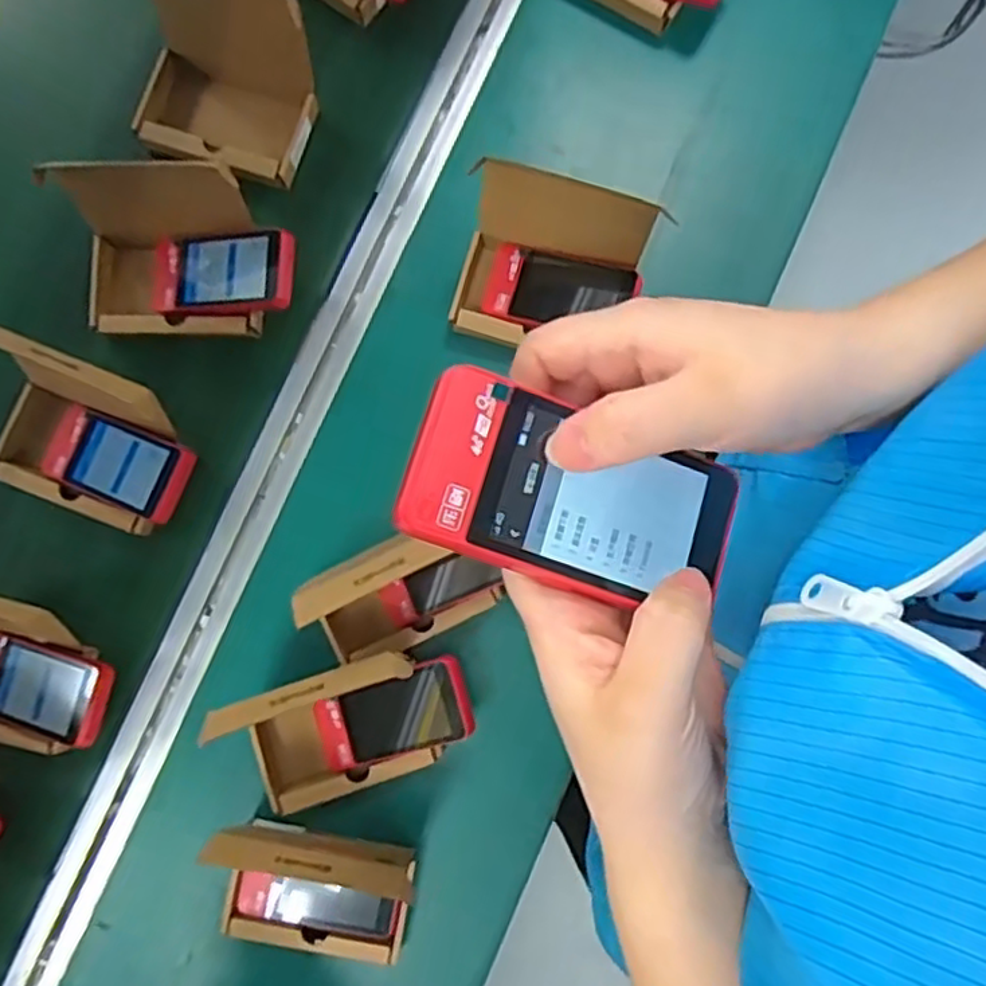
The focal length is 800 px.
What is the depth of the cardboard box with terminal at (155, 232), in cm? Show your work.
Edge pixels: (33, 168), (288, 306)
Actual size ≈ 23.5 cm
Apparent size = √((288 - 33)² + (306 - 168)²) = 290 px
Depth = focal length · actual size / apparent size = 800 · 23.5 / 290 = 64.8 cm
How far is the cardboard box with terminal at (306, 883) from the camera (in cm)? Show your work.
Edge pixels: (199, 860), (412, 899)
Actual size ≈ 15.6 cm
Apparent size = √((412 - 199)² + (899 - 860)²) = 217 px
Depth = focal length · actual size / apparent size = 800 · 15.6 / 217 = 57.5 cm
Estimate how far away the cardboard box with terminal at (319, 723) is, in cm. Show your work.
Edge pixels: (199, 744), (454, 656)
Actual size ≈ 20.0 cm
Apparent size = √((454 - 199)² + (744 - 656)²) = 270 px
Depth = focal length · actual size / apparent size = 800 · 20.0 / 270 = 59.3 cm
